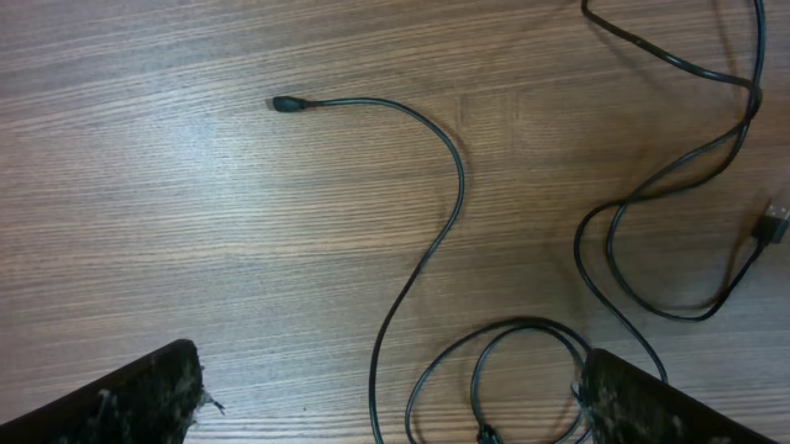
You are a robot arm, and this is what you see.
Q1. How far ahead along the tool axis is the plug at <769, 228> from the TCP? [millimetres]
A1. Approximately 171 mm.

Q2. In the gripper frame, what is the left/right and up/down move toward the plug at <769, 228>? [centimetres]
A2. Right by 26 cm and down by 5 cm.

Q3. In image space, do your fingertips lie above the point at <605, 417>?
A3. Yes.

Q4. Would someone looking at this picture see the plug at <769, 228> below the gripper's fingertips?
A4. No.

